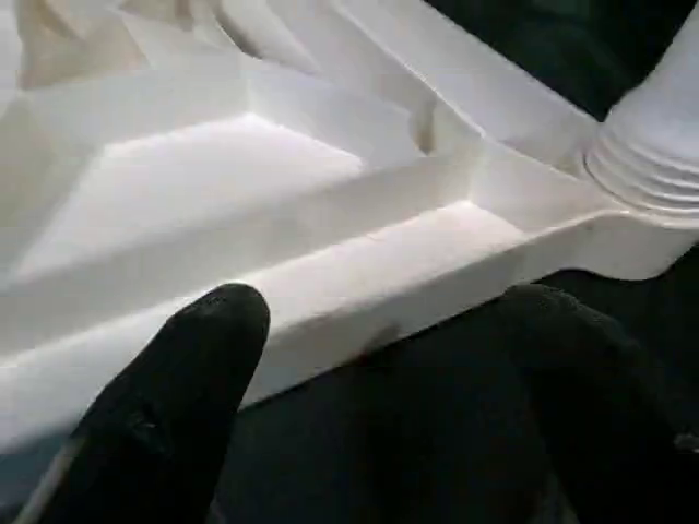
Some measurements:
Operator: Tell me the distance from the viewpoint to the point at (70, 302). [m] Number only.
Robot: 0.165
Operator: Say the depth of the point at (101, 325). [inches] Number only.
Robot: 6.6
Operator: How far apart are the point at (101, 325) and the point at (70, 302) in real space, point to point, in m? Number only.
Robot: 0.014
